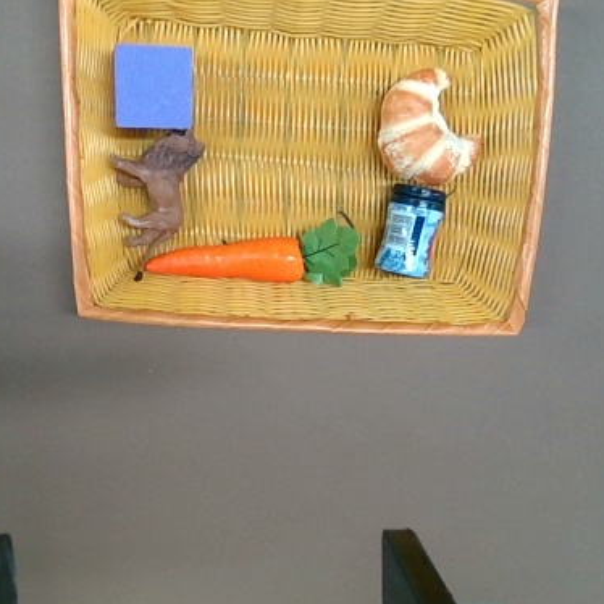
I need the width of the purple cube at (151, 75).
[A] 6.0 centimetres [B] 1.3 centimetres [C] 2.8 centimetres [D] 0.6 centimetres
A
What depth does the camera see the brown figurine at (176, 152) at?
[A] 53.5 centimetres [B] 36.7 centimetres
A
